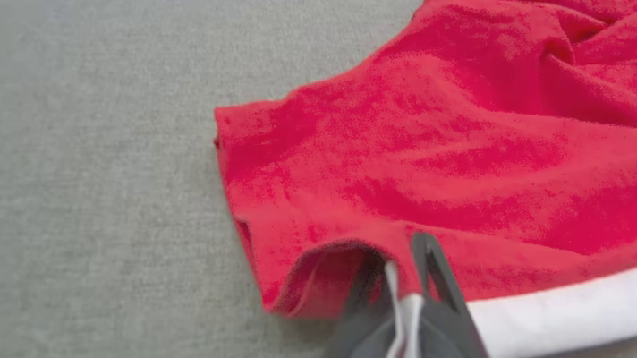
In terms of distance to the camera, between the spot at 552,242 and the spot at 468,41 the larger belongs to the spot at 468,41.
From the camera's viewpoint, the closer of the spot at 387,98 and the spot at 157,81 is the spot at 387,98.
The spot at 612,103 has a depth from the camera of 17.9 cm.
